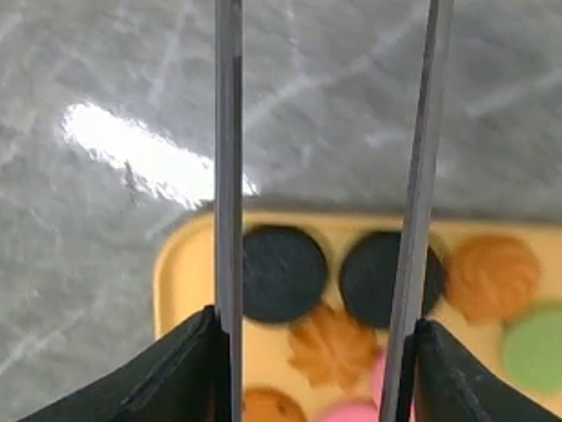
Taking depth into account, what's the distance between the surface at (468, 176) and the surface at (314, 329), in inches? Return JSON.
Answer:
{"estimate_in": 3.7}
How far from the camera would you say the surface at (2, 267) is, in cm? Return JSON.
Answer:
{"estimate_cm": 33.2}
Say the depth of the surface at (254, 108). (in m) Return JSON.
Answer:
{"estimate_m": 0.301}
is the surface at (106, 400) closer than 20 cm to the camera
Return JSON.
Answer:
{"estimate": true}
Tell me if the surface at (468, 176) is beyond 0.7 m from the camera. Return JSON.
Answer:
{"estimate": false}
